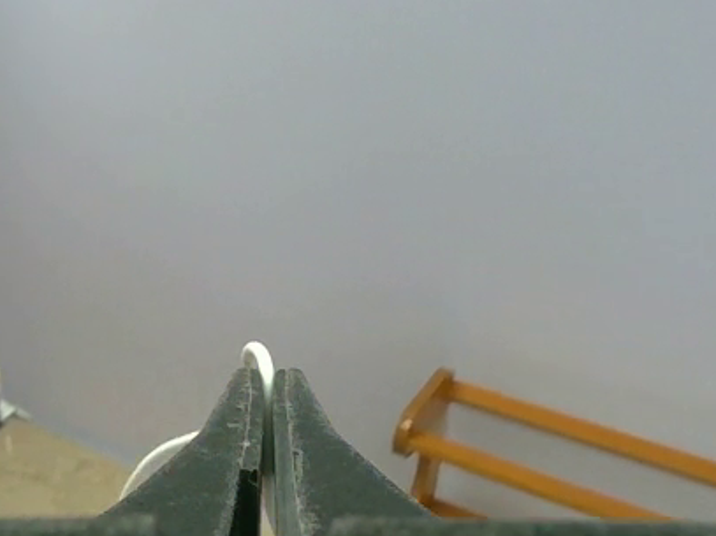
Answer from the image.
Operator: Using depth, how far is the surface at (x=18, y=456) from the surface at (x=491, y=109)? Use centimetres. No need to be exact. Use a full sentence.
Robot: Going straight from the surface at (x=18, y=456) to the surface at (x=491, y=109) covers 76cm.
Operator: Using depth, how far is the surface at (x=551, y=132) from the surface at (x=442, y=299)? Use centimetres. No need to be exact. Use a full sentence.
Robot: Going straight from the surface at (x=551, y=132) to the surface at (x=442, y=299) covers 18cm.
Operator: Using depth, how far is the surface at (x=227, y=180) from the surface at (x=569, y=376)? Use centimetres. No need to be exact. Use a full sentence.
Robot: Going straight from the surface at (x=227, y=180) to the surface at (x=569, y=376) covers 37cm.
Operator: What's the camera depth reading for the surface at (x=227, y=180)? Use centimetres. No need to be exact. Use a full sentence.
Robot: The picture puts the surface at (x=227, y=180) at a depth of 75cm.
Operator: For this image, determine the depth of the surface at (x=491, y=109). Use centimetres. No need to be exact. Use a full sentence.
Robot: Measured from the camera, the surface at (x=491, y=109) is 62cm away.
